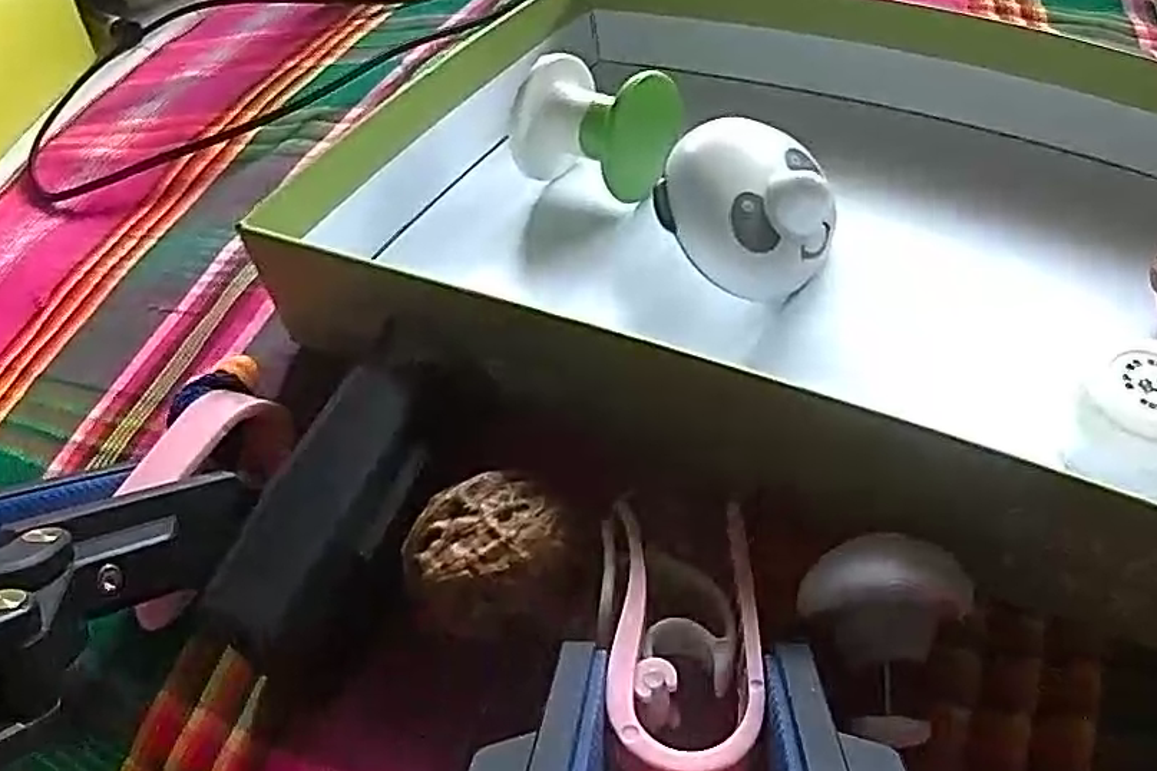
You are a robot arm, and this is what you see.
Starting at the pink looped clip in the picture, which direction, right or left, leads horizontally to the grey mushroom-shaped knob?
right

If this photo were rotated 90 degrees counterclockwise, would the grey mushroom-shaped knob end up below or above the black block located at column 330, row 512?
above

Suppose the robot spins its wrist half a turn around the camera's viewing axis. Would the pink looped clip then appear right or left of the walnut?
left

